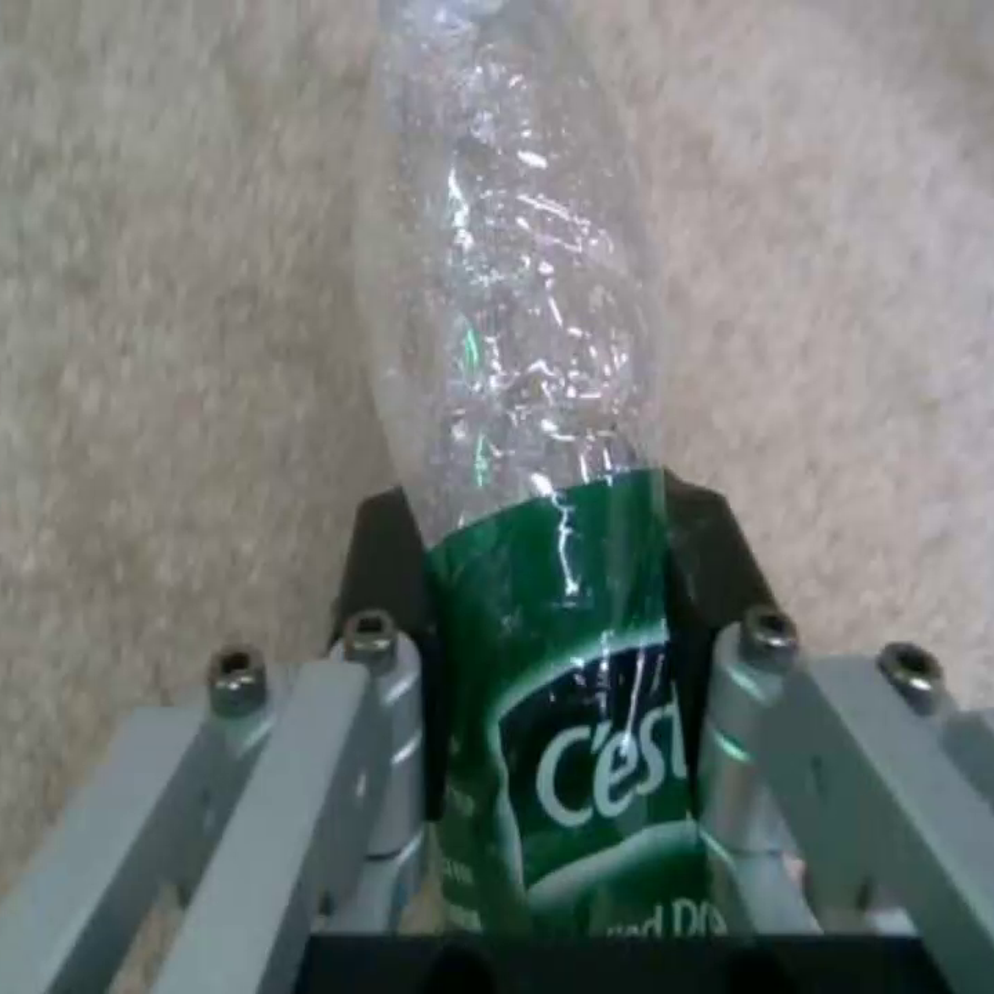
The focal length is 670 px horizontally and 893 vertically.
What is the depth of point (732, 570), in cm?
10.1
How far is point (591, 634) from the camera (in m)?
0.097
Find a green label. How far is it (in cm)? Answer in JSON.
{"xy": [569, 837], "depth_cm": 9.6}
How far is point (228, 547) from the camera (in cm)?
13.1
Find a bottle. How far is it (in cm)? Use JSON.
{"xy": [504, 264], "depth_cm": 10.8}
